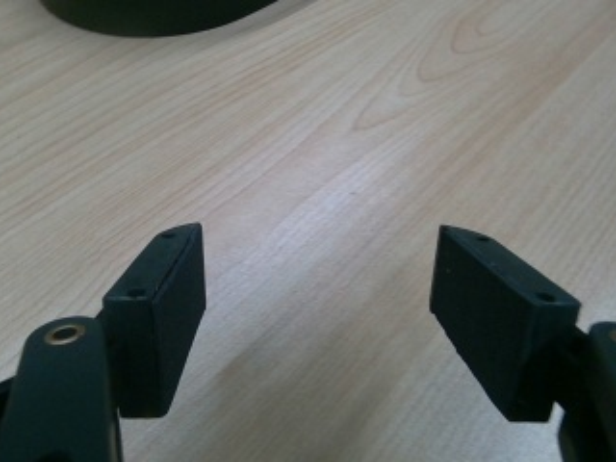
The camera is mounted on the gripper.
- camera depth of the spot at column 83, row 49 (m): 0.194
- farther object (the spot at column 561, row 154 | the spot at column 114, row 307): spot at column 561, row 154
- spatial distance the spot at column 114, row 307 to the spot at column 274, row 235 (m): 0.080
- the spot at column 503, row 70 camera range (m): 0.201
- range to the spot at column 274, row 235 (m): 0.143
